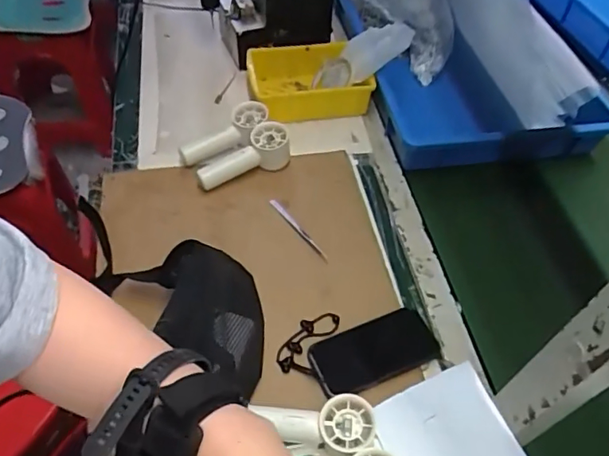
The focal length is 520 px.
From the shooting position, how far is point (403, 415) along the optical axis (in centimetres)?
56.2

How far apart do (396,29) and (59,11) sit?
1102 millimetres

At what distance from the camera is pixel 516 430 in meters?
0.49

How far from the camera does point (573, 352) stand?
1.323 feet

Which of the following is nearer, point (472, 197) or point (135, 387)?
point (135, 387)

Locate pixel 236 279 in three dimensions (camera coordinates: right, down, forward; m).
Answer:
(-0.083, 0.062, 0.625)

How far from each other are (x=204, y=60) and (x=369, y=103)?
1.092 feet

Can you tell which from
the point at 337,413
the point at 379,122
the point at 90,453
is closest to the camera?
the point at 90,453

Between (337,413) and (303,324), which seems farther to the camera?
(303,324)

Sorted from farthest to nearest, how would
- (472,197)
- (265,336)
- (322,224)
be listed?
(472,197), (322,224), (265,336)

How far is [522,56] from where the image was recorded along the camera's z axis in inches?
38.98

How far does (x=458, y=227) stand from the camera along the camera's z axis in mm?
1049

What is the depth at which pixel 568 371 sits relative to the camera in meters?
0.41

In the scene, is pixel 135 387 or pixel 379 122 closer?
pixel 135 387

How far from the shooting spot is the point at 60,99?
1.85m

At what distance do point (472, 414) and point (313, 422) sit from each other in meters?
0.16

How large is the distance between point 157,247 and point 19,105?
0.69 meters

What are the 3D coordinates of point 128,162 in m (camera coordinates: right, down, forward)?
(-0.269, -0.100, 0.791)

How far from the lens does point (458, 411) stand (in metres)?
0.54

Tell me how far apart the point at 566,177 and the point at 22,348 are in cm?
90.3

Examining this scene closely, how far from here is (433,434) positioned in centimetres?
54.5

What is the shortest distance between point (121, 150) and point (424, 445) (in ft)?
1.96

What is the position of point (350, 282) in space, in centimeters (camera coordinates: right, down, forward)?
(6.0, 7.1, 67.9)
